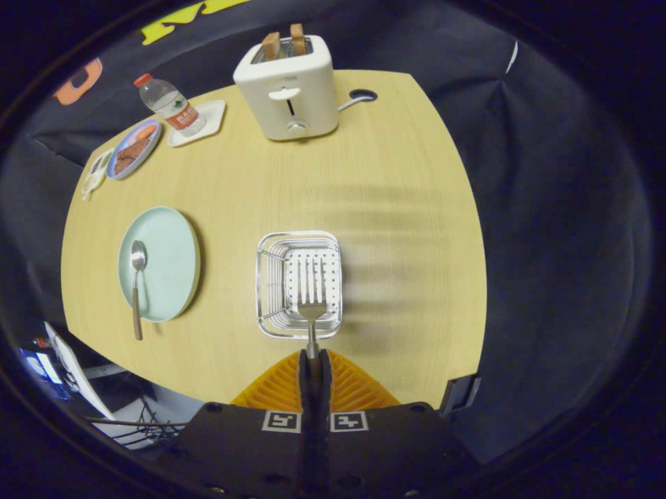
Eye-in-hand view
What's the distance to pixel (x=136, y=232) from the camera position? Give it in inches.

11.5 inches

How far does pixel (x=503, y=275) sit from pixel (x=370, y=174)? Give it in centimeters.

29.7 centimeters

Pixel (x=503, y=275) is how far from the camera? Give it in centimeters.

29.6 centimeters

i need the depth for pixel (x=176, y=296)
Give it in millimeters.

281 millimeters

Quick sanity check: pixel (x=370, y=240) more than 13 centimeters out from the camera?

Yes

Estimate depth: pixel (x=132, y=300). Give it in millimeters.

263 millimeters

